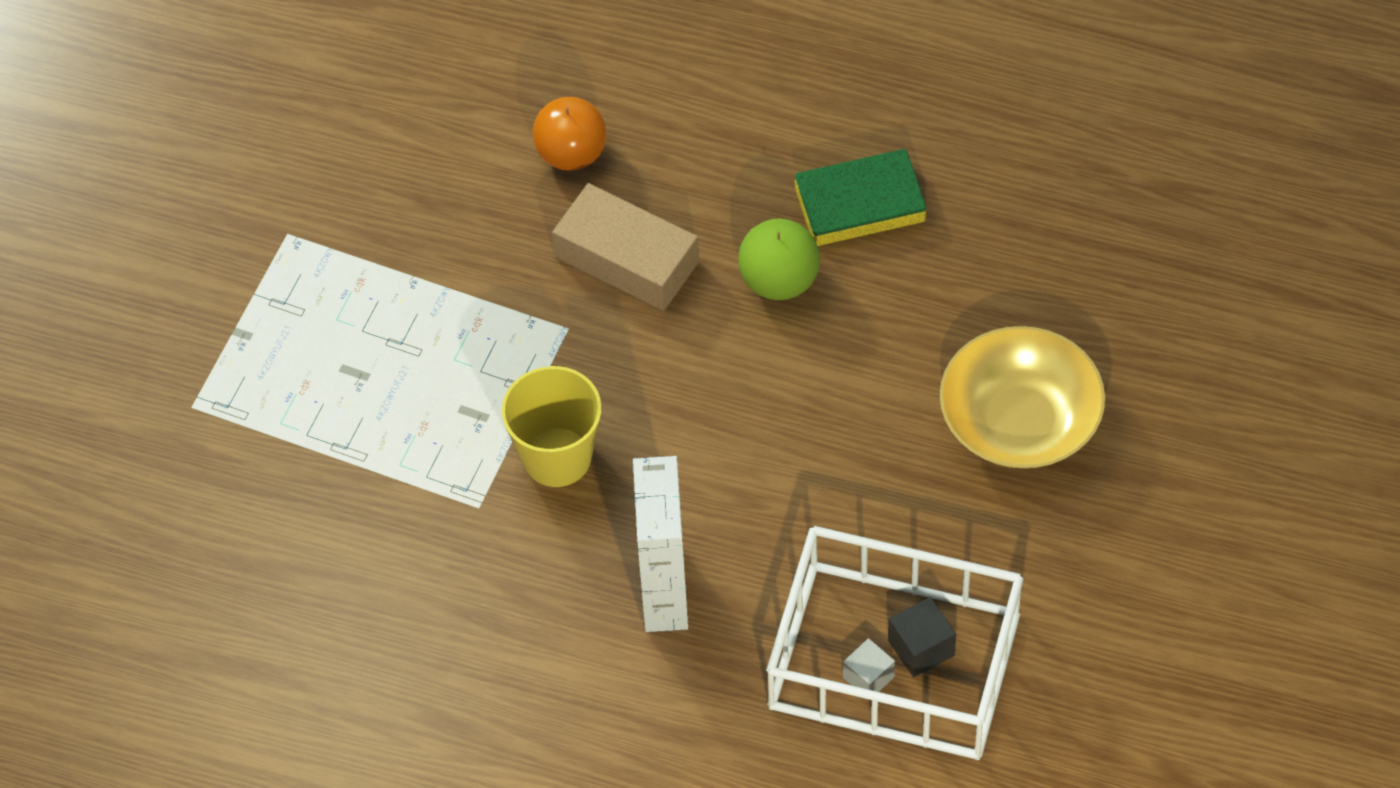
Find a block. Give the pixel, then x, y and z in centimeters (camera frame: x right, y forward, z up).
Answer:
[869,667], at (15.1, 338.1, -24.4)

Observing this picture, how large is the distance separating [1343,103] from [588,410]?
0.822 m

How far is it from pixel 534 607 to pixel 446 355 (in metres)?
0.285

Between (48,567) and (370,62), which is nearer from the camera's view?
(48,567)

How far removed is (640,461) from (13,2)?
0.929m

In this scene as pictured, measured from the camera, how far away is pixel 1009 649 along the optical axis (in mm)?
3414

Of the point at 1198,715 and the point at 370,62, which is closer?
the point at 1198,715

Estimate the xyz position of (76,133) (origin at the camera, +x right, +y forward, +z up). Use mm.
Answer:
(-615, 3744, 257)

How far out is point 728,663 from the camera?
3423 mm

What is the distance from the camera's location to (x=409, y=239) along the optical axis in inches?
144.43

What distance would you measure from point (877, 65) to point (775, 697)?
0.708 m

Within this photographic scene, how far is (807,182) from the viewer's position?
12.008 ft

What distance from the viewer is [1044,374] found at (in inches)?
140.12

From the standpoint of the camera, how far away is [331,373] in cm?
359.3

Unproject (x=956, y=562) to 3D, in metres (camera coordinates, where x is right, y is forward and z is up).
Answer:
(0.229, 3.383, -0.150)

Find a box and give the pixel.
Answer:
[660, 543]

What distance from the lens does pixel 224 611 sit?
3.465m

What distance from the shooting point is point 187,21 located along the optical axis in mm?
3811
